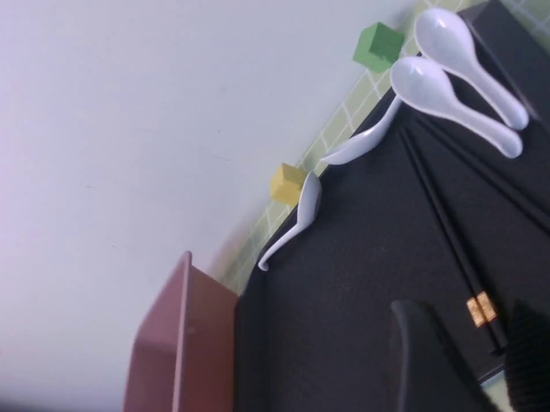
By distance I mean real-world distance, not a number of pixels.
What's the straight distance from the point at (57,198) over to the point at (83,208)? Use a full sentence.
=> In the real scene, the point at (57,198) and the point at (83,208) are separated by 3.8 cm, point to point.
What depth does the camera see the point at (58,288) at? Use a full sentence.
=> The z-distance from the camera to the point at (58,288) is 83.5 cm.
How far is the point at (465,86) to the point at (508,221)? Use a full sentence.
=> distance from the point at (465,86) to the point at (508,221) is roughly 12.9 cm
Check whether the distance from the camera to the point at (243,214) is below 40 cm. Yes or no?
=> no
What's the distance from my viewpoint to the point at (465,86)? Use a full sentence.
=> By my estimate, the point at (465,86) is 40.7 cm from the camera.
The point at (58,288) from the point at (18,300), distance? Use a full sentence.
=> Between the point at (58,288) and the point at (18,300), the distance is 7.8 cm.
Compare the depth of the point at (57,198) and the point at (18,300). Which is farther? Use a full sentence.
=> For the point at (57,198) versus the point at (18,300), the deeper object is the point at (18,300).
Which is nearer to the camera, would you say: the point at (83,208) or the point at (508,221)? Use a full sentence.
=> Between the point at (83,208) and the point at (508,221), the one more in the foreground is the point at (508,221).
